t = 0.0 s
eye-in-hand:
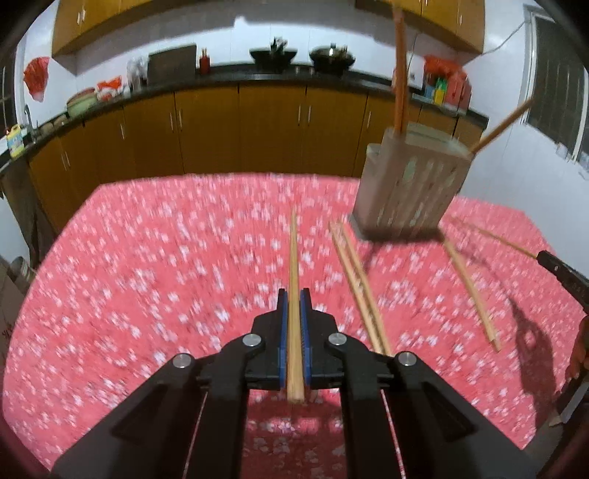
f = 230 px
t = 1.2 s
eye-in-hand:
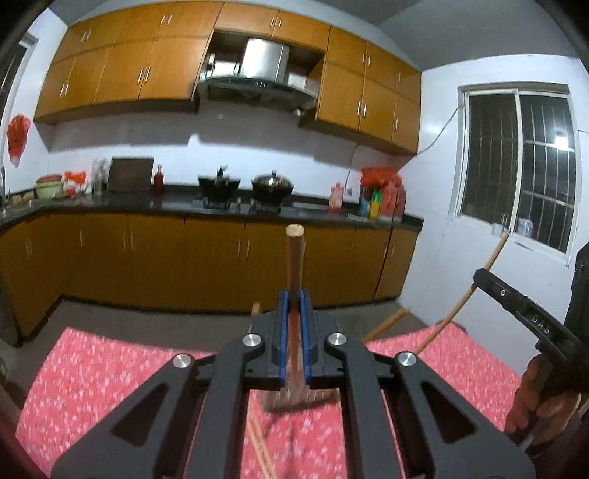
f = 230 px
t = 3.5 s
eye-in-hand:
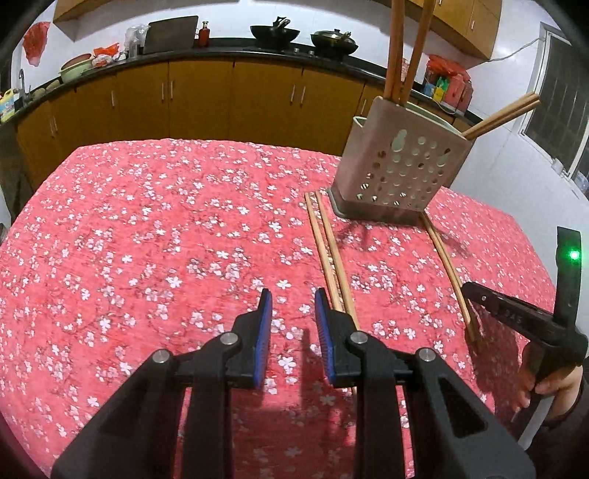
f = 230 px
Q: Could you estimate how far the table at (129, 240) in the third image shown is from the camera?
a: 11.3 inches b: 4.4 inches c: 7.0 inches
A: c
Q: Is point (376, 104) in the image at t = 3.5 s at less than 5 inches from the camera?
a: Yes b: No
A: b
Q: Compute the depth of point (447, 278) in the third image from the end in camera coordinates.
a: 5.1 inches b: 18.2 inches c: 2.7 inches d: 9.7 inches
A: d
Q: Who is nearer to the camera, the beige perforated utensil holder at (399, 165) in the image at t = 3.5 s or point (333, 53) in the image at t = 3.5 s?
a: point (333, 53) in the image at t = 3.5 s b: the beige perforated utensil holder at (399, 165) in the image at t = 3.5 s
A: b
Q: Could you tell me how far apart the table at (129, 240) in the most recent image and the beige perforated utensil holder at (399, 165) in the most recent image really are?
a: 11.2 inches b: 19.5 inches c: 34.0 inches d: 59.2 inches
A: a
